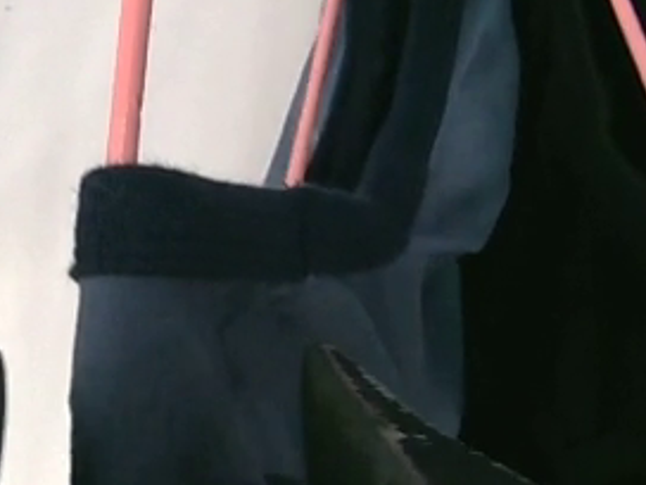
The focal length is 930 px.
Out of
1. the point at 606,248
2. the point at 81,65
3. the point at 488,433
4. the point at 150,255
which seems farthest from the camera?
the point at 81,65

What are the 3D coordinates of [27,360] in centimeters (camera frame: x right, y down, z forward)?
(-20.0, 8.0, 61.0)

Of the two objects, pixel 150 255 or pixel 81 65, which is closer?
pixel 150 255

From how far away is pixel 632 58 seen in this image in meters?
0.24

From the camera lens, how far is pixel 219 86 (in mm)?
668

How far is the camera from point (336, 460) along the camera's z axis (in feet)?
0.40

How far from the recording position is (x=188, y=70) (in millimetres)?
679

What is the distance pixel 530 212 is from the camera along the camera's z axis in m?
0.31

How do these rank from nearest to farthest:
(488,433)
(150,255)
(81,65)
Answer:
(150,255), (488,433), (81,65)

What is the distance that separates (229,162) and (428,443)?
54.8cm

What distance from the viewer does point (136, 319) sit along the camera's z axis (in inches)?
4.88

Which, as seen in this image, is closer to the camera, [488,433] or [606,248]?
[606,248]

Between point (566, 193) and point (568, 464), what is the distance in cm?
9.7

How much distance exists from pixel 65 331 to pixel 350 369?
51.4cm

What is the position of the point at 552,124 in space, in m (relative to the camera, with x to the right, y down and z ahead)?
(0.066, -0.034, 0.285)

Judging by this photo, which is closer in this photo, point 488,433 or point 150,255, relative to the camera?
point 150,255

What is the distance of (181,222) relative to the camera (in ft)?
0.42

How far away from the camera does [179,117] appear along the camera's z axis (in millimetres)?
664

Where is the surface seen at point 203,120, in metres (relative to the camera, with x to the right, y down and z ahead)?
(-0.086, -0.087, 0.660)

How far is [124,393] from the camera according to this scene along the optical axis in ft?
0.40

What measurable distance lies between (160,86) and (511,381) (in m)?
0.41

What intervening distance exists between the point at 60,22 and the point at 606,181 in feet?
1.88

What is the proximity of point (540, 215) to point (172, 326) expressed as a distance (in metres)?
0.20
